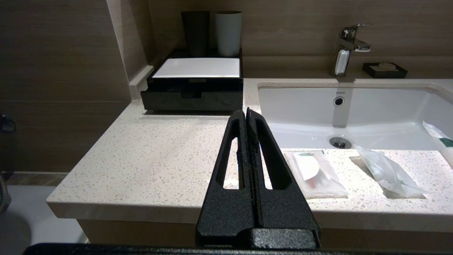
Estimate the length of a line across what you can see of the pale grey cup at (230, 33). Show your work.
Physical size ≈ 6.5 cm
Opposite edges: (216, 33), (240, 33)
Apparent size = 240 - 216 = 24 px
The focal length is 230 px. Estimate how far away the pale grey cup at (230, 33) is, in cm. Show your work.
Distance = focal length * physical size / apparent size = 230 * 6.5 / 24 = 62.3 cm
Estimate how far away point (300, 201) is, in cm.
8.0
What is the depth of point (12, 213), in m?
0.590
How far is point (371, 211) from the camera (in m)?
0.291
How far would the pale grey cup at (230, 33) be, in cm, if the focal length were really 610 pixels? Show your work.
Distance = focal length * physical size / apparent size = 610 * 6.5 / 24 = 165.2 cm
